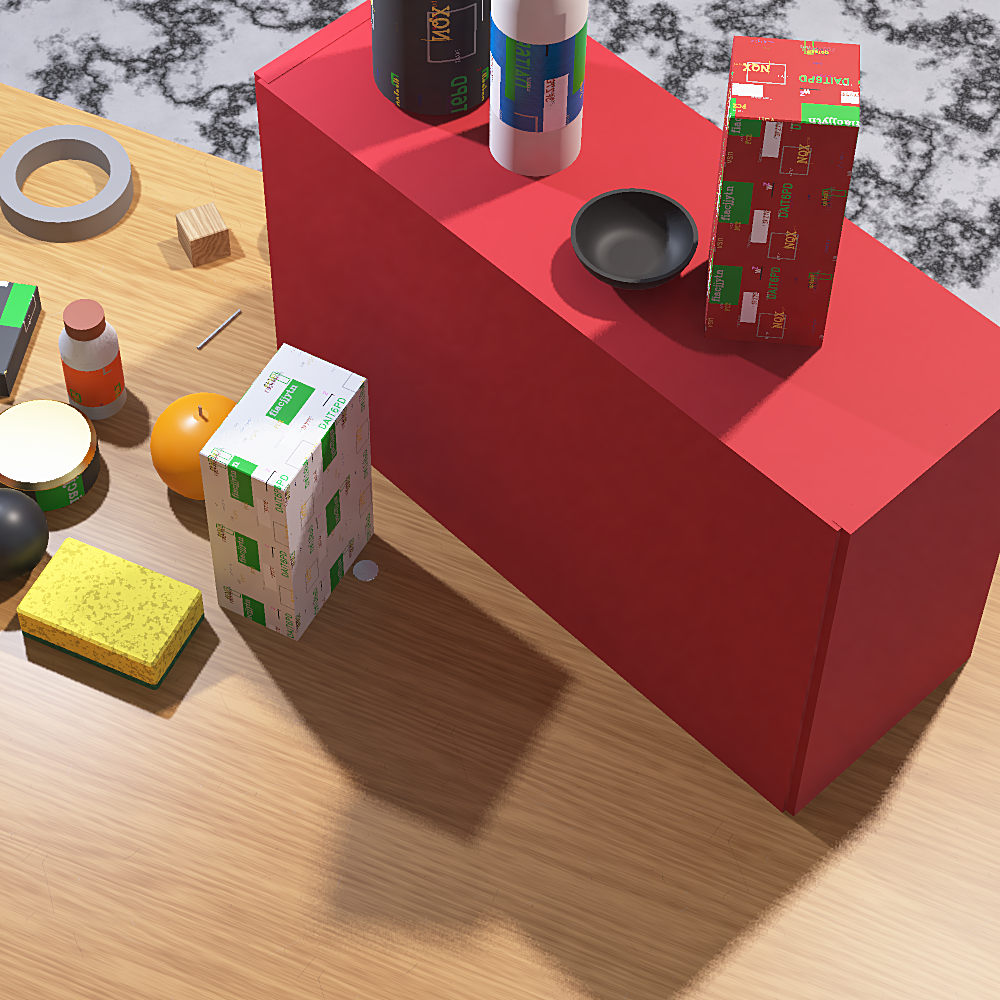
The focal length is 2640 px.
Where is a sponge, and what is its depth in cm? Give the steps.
Position in the image: (111, 613)
Endpoints: (36, 581), (186, 644)
Size in the image = √((186 - 36)² + (644 - 581)²) = 163 px
Actual size ≈ 11.5 cm
Distance = focal length · actual size / size in the image = 2640 · 11.5 / 163 = 186.3 cm
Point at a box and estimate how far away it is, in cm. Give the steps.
Position in the image: (781, 188)
Endpoints: (717, 183), (846, 198)
Size in the image = √((846 - 717)² + (198 - 183)²) = 130 px
Actual size ≈ 7.5 cm
Distance = focal length · actual size / size in the image = 2640 · 7.5 / 130 = 152.3 cm
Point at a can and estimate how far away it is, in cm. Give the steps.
Position in the image: (48, 452)
Endpoints: (50, 400), (50, 510)
Size in the image = 510 - 400 = 110 px
Actual size ≈ 8.5 cm
Distance = focal length · actual size / size in the image = 2640 · 8.5 / 110 = 204.0 cm
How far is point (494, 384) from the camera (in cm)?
174.7
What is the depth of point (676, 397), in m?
1.593
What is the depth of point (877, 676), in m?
1.738
